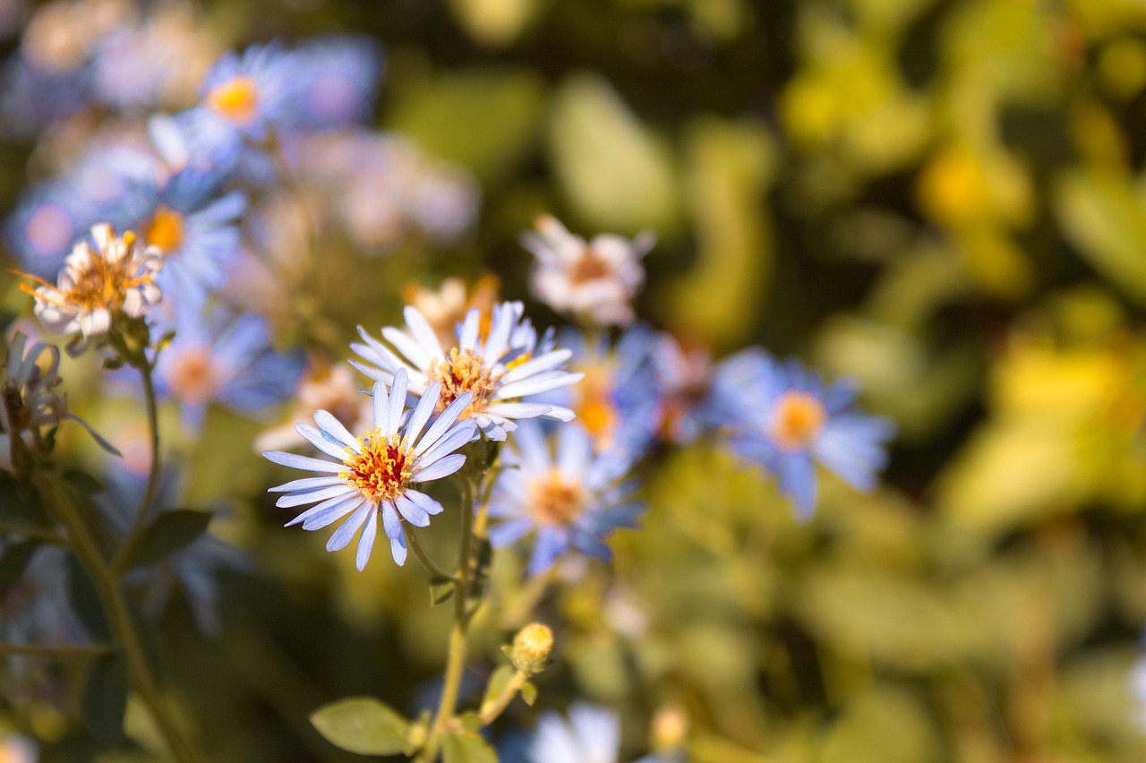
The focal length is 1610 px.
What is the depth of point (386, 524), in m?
0.20
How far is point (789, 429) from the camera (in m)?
0.30
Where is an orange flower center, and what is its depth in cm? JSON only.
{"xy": [380, 467], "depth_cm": 20.8}
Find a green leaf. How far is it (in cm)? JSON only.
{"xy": [363, 725], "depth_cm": 22.3}
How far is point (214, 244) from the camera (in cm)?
25.8
